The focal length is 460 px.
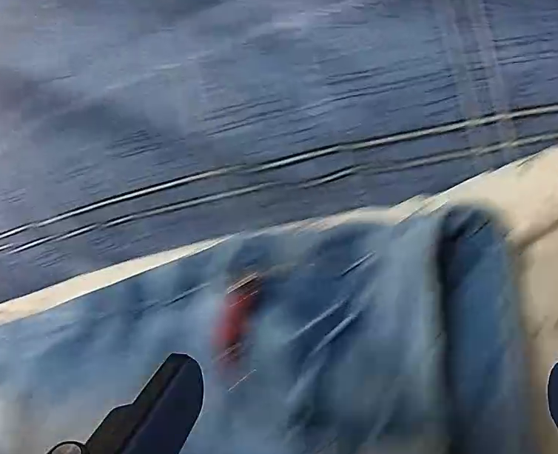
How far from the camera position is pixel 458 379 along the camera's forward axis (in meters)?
0.16

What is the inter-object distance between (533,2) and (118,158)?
22.9 cm

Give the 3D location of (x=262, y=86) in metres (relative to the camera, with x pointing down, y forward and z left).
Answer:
(-0.066, 0.207, 0.009)

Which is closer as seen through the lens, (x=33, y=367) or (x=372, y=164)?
(x=372, y=164)

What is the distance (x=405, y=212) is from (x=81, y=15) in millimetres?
203

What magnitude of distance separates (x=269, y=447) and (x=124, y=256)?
180 mm

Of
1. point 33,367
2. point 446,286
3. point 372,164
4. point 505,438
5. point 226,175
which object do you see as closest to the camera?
point 505,438

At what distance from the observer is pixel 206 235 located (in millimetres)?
269

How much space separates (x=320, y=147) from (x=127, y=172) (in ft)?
0.39

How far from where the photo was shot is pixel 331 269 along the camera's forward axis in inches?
7.98

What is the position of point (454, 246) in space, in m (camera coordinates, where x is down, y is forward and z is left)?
(0.008, 0.183, -0.074)

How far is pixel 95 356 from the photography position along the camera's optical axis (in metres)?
0.25

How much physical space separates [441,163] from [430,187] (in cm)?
1.3

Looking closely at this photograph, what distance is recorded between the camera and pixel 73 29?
0.724 feet

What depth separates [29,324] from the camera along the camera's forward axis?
0.31 metres

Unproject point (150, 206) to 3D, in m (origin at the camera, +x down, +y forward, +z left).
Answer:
(-0.012, 0.269, 0.078)

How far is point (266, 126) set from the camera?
218 millimetres

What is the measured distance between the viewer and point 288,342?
18.8 centimetres

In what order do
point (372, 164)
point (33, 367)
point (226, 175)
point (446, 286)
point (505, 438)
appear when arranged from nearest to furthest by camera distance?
1. point (505, 438)
2. point (446, 286)
3. point (372, 164)
4. point (226, 175)
5. point (33, 367)

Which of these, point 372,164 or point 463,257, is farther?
point 372,164

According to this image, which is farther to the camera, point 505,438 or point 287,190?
point 287,190

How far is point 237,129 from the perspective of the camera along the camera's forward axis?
0.22 metres

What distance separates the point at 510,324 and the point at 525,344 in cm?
1.1
